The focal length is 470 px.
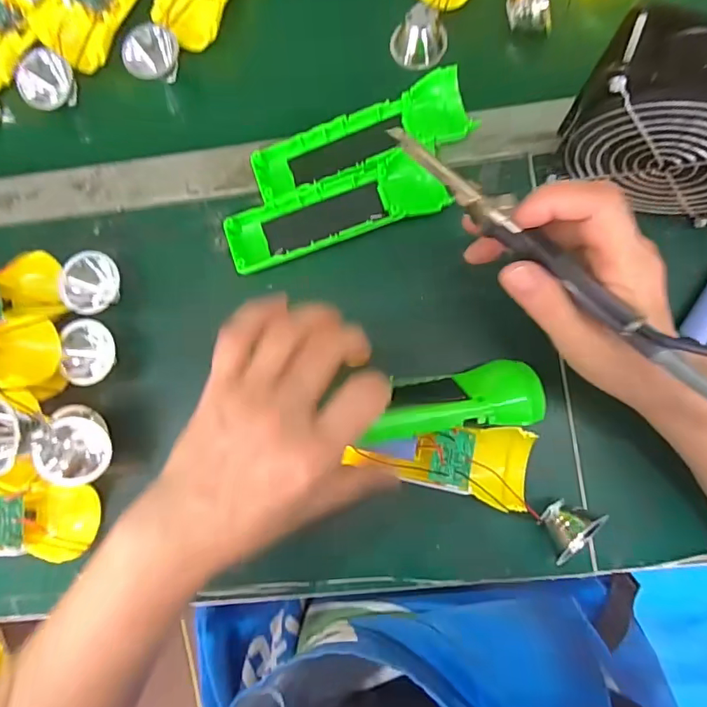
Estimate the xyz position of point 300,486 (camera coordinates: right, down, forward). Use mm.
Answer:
(-25, 62, 221)

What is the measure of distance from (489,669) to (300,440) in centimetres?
14.4

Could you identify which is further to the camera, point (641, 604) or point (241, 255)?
point (641, 604)

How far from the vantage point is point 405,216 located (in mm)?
334

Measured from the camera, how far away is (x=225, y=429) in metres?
0.231

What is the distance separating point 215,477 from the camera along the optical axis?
227 mm

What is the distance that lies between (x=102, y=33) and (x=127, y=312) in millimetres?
228

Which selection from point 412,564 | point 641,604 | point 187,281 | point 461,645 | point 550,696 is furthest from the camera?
point 641,604

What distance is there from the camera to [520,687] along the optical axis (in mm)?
213

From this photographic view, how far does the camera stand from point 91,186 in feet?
1.235

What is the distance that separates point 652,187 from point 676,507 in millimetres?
211

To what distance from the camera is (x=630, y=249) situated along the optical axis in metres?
0.221

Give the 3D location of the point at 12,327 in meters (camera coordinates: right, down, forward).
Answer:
(-0.232, -0.018, 0.321)

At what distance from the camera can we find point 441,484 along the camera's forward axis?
30.4 centimetres

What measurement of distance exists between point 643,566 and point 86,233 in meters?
0.469

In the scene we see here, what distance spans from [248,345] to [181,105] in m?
0.296

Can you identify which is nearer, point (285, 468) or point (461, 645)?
point (285, 468)

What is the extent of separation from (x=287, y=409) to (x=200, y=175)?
23.5 centimetres

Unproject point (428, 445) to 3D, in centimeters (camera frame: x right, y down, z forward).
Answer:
(4.9, 6.0, 30.6)

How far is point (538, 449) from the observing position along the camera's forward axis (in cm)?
33.6

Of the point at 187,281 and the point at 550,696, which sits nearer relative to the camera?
the point at 550,696

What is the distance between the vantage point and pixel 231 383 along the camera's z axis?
23.4 cm

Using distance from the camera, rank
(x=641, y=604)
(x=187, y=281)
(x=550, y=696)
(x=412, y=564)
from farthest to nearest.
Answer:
1. (x=641, y=604)
2. (x=187, y=281)
3. (x=412, y=564)
4. (x=550, y=696)
